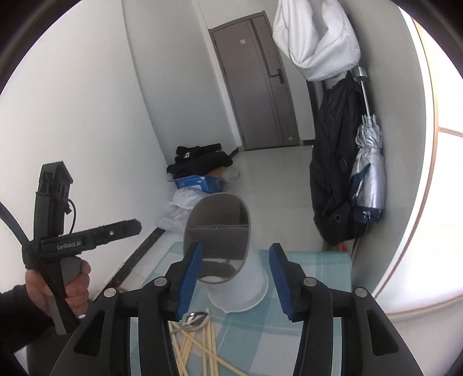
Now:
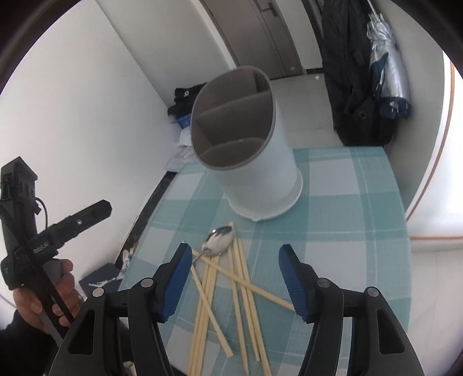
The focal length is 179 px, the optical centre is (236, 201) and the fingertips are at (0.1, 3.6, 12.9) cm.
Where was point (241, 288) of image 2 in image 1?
[209, 358]
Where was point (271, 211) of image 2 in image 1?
[239, 307]
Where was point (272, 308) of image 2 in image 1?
[230, 374]
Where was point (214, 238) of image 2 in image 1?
[192, 319]
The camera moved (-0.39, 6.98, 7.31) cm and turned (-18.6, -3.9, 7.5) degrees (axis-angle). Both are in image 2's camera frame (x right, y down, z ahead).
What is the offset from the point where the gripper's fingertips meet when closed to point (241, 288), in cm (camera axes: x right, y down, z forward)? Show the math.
Match in image 1: (209, 358)
Lens distortion: too large to triangulate
Depth ≈ 19.3 cm
Right of the camera ≈ 0.6 cm
Down from the camera ≈ 10.3 cm
From the fingertips = (right, down, depth) − fingertips = (0.6, 10.3, 19.3) − (0.1, 3.6, 12.9) = (0.5, 6.7, 6.4) cm
Would closing now pinch that exact spot? no
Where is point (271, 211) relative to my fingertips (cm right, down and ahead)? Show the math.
Match in image 1: (239, 307)
Lens distortion: too large to triangulate
Depth ≈ 22.6 cm
Right of the camera ≈ 4.5 cm
Down from the camera ≈ 1.4 cm
From the fingertips = (right, down, depth) − fingertips = (4.5, 1.4, 22.6) − (0.1, 3.6, 12.9) = (4.4, -2.2, 9.7) cm
Would closing now pinch that exact spot? no
